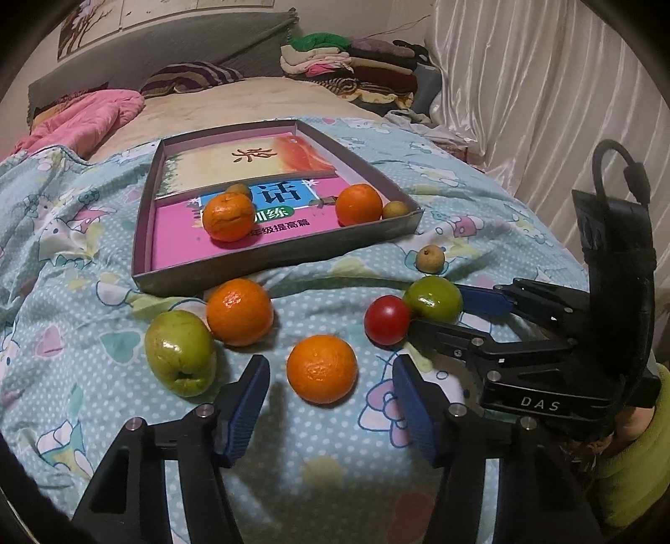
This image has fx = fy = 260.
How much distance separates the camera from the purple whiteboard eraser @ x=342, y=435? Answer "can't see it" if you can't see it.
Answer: can't see it
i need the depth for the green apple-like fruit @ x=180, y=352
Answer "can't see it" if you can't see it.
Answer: I'd estimate 10.3 cm.
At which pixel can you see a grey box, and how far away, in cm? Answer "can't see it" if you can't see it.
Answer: x=272, y=260, 15.9 cm
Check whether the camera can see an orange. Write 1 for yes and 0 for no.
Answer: 1
